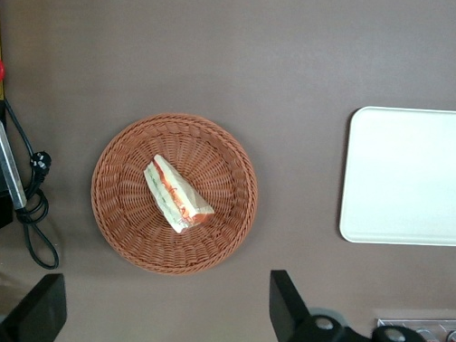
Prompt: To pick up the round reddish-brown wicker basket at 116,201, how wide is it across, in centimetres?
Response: 29.6 centimetres wide.

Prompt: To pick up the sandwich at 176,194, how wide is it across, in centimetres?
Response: 6.5 centimetres wide.

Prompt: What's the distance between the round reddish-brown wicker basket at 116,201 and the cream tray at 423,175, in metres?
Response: About 0.596 metres, straight-line.

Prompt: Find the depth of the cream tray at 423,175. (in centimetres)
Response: Its depth is about 68.0 centimetres.

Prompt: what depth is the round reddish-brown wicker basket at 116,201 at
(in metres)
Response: The round reddish-brown wicker basket at 116,201 sits about 0.661 metres away.

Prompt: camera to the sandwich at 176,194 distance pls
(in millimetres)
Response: The camera is 583 millimetres from the sandwich at 176,194.

